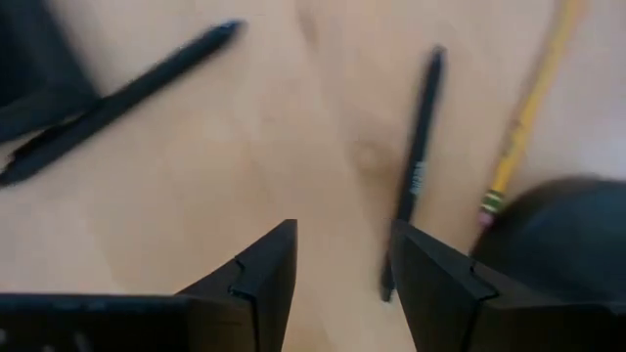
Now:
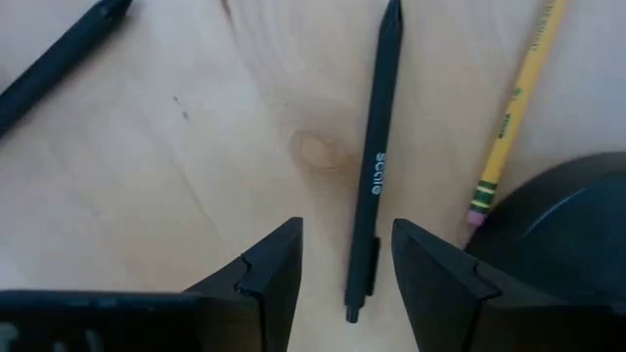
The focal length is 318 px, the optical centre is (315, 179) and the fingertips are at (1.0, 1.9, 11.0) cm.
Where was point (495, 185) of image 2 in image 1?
[502, 194]
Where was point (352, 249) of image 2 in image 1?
[390, 238]
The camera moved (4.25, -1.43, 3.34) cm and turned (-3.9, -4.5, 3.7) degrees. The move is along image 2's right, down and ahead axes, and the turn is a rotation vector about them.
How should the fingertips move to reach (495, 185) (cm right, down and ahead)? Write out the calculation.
Match in image 1: (502, 194)
Lens distortion: small
Corrected for the turn = (502, 194) rotated by (3.9, 4.5, -3.7) degrees = (537, 159)
Parallax in x = 537 - 495 = 42 px
Pixels from centre = 537 - 315 = 222 px
Depth = (focal length * move right - pixels from centre * move ahead) / parallax = (318 * 4.25 - 222 * 3.34) / 42 = (1351.5 - 741.48) / 42 = 610.02 / 42 = 14.5 cm
Right of the camera = (x - centre x) * depth / focal length = (495 - 315) * 14.5 / 318 = 8.2 cm
Down from the camera = (y - centre y) * depth / focal length = (185 - 179) * 14.5 / 318 = 0.3 cm
Offset = (right, down, depth) - fingertips = (8.2, 0.3, 14.5) - (1.0, 1.9, 11.0) = (7.2, -1.6, 3.5) cm
Would the fingertips close on that exact spot? no
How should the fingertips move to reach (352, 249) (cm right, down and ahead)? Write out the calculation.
Match in image 1: (390, 238)
Lens distortion: small
Corrected for the turn = (390, 238) rotated by (3.9, 4.5, -3.7) degrees = (419, 211)
Parallax in x = 419 - 352 = 67 px
Pixels from centre = 419 - 315 = 104 px
Depth = (focal length * move right - pixels from centre * move ahead) / parallax = (318 * 4.25 - 104 * 3.34) / 67 = (1351.5 - 347.36) / 67 = 1004.14 / 67 = 15.0 cm
Right of the camera = (x - centre x) * depth / focal length = (352 - 315) * 15.0 / 318 = 1.7 cm
Down from the camera = (y - centre y) * depth / focal length = (249 - 179) * 15.0 / 318 = 3.3 cm
Offset = (right, down, depth) - fingertips = (1.7, 3.3, 15.0) - (1.0, 1.9, 11.0) = (0.7, 1.4, 4.0) cm
Would the fingertips close on that exact spot? no
